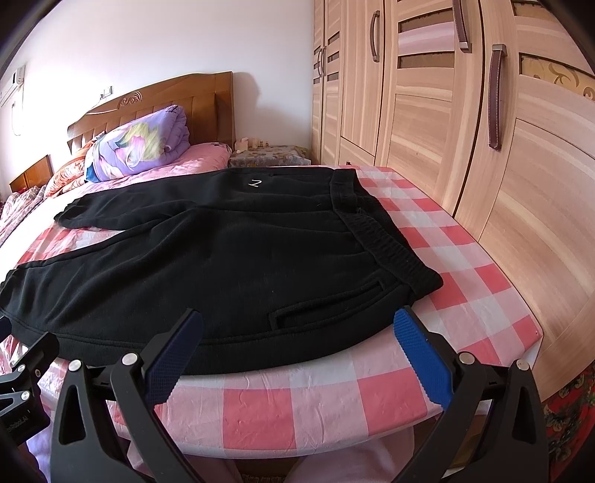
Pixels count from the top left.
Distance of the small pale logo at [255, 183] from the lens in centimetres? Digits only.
47.3

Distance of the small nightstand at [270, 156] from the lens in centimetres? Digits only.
148.3

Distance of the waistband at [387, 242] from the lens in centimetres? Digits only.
29.3

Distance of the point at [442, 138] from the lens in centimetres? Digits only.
38.5

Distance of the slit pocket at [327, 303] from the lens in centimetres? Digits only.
22.9

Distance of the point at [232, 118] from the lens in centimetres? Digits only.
151.9

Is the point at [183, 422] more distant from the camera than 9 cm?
Yes.

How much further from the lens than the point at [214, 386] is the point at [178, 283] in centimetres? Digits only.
8.3

